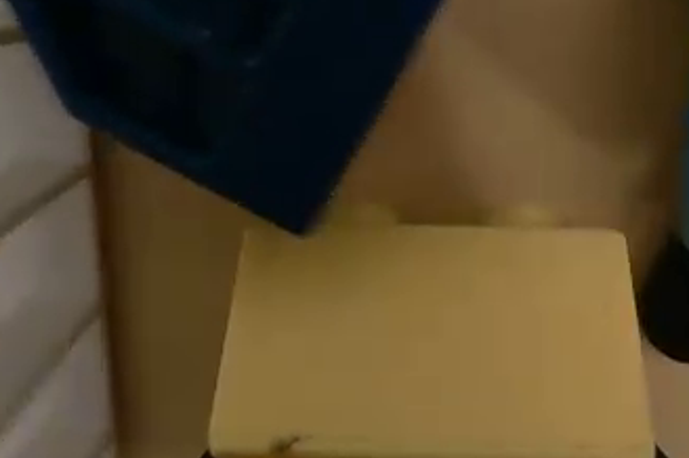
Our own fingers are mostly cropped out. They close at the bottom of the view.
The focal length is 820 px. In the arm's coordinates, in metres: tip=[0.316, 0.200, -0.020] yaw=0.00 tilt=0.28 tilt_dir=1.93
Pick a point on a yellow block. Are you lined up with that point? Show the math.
Yellow block: at (429, 347)
Spot straight below the gripper: (427, 442)
Gap right in the image ≈ 0.002 m
Gap up in the image ≈ 0.023 m
Image right, in the arm's axes = (cos(yaw), sin(yaw)) = (cos(0.00), sin(0.00)) = (1.000, 0.000)
Image up, in the arm's axes = (-sin(yaw), cos(yaw)) = (0.000, 1.000)
Move = gap right * image right + gap up * image up = 0.002 * (1.000, 0.000) + 0.023 * (0.000, 1.000) = (0.002, 0.023) m
Goal = tip + move = (0.316, 0.200) + (0.002, 0.023) = (0.318, 0.223) m
Length of the move = sqrt(0.002^2 + 0.023^2) = 0.023 m
Lined up (within 0.02 m)? 0.023 >= 0.02, so no
